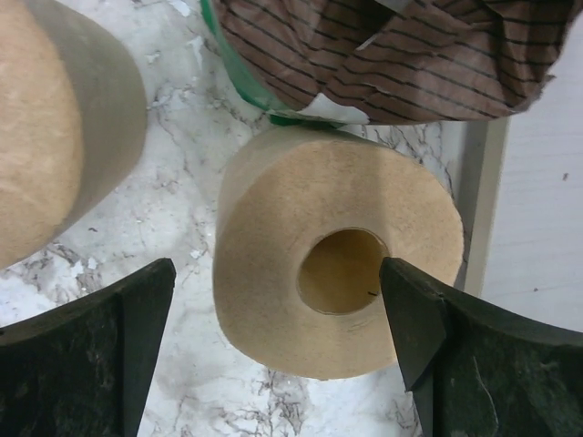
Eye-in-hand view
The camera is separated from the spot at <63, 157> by 117 mm.
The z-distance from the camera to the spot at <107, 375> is 93 mm.
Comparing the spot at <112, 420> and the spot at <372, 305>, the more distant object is the spot at <372, 305>.
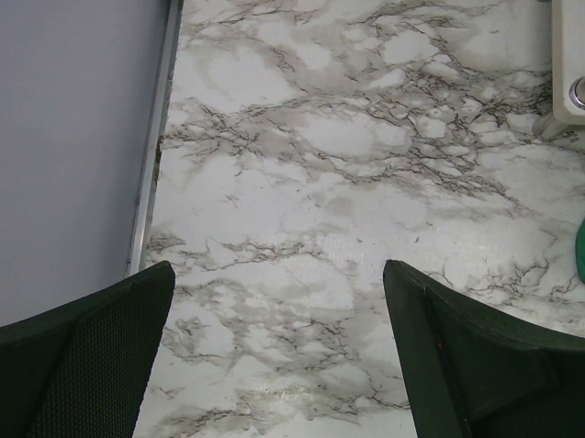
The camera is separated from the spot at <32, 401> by 69 mm.
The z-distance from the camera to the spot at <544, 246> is 331 mm.
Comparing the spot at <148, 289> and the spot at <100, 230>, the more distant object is the spot at <100, 230>.
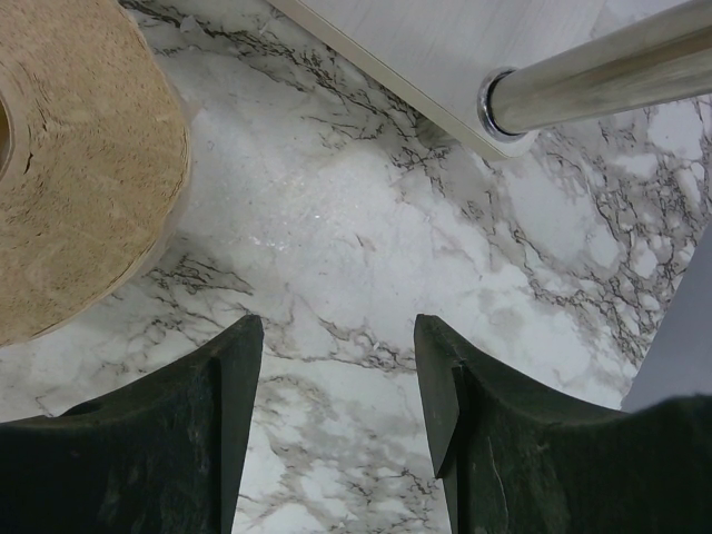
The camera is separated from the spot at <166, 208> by 114 mm.
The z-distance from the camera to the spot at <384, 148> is 242 mm.
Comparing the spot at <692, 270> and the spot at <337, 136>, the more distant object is the spot at <692, 270>.
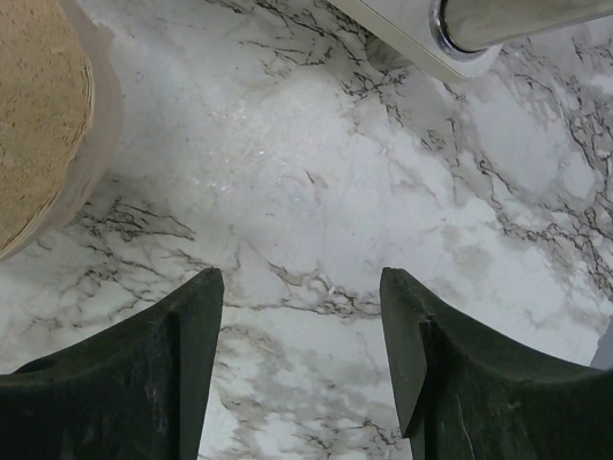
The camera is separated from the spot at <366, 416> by 272 mm.
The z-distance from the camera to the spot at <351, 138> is 234 mm.
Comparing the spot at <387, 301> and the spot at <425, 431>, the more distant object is the spot at <387, 301>.
